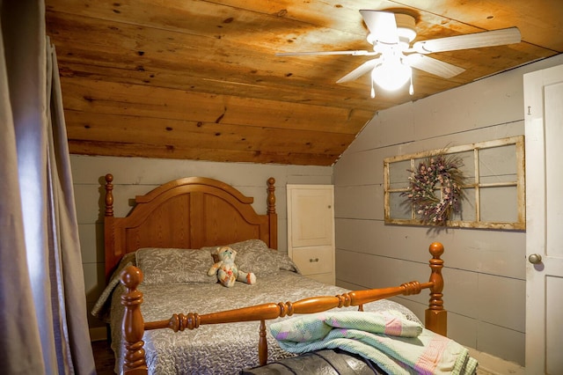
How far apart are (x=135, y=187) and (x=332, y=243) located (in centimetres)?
209

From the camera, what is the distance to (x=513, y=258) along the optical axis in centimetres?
257

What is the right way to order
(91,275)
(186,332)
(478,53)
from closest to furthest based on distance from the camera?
(186,332), (478,53), (91,275)

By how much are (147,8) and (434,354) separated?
1862 mm

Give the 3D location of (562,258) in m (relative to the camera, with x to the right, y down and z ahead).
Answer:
(1.50, 0.38, 2.10)

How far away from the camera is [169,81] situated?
9.02 ft

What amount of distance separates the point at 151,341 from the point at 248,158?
244 cm

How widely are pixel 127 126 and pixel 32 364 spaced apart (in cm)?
247

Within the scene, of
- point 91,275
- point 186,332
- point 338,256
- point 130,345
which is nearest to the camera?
point 130,345

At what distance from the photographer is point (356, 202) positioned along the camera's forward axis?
3.98 m

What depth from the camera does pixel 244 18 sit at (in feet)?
6.07

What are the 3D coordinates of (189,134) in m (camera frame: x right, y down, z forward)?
(-0.80, -0.46, 3.44)

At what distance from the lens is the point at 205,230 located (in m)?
3.68

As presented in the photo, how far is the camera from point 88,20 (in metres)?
1.86

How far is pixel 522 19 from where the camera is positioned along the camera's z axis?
6.17 ft

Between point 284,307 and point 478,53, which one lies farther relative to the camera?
point 478,53

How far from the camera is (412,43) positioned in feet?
7.01

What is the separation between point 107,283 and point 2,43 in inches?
104

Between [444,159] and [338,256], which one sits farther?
[338,256]

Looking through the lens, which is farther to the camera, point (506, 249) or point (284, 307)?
point (506, 249)

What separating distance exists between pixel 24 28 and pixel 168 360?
51.3 inches

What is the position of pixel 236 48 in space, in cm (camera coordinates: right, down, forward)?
(-25, -78, 221)

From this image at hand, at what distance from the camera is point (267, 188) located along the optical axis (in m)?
4.04
